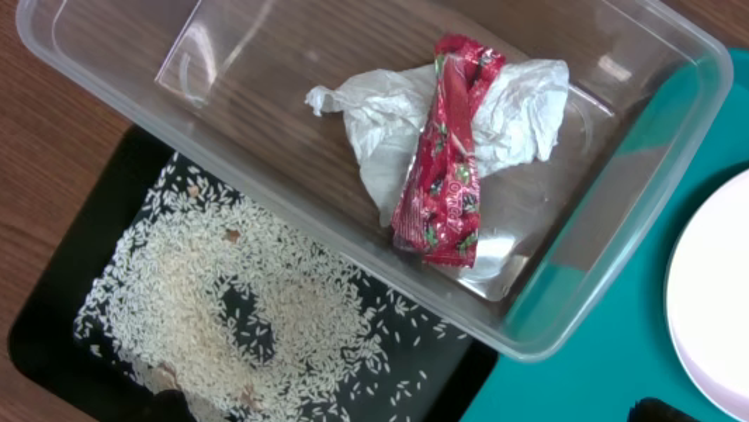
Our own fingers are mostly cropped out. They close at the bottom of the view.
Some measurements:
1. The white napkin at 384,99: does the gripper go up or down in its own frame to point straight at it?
Move up.
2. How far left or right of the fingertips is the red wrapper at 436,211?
Should be 0.6 inches to the right.
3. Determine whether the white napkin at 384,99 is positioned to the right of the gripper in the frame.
no
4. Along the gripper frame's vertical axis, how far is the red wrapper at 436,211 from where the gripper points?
Move 0.9 inches down.
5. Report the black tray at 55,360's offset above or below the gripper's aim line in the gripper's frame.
Move the gripper 5.0 inches down.
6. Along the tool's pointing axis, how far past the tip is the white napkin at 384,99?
Approximately 7.9 inches.
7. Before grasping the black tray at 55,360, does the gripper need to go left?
yes
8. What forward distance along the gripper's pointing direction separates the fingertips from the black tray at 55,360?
Around 6.8 inches forward.
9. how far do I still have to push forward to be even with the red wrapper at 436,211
Looks like 7.1 inches.
